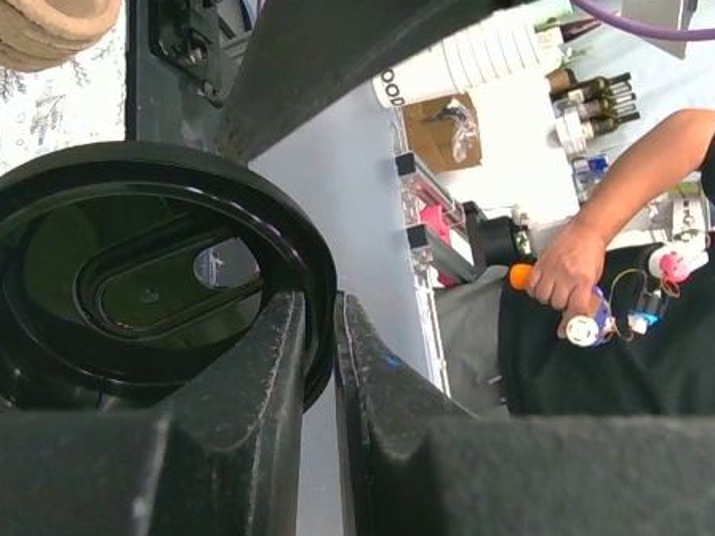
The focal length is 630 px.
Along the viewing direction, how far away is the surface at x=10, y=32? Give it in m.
0.22

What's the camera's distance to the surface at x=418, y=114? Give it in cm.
201

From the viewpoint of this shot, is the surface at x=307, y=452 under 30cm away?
no

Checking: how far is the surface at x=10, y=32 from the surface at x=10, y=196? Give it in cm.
14

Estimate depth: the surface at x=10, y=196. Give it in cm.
11

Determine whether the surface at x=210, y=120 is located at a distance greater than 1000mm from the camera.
no

